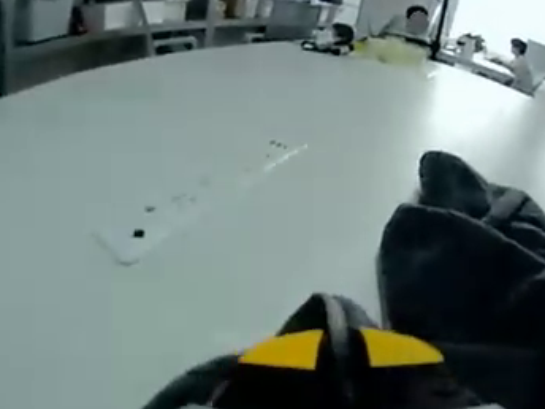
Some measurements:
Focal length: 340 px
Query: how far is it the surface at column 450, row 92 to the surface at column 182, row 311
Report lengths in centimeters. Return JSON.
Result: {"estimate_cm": 100.6}
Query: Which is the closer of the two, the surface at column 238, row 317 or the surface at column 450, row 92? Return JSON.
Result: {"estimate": "surface at column 238, row 317"}
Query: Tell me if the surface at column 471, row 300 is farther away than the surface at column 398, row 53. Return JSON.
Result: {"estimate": false}
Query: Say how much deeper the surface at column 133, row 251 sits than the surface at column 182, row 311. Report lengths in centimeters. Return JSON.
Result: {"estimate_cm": 4.1}
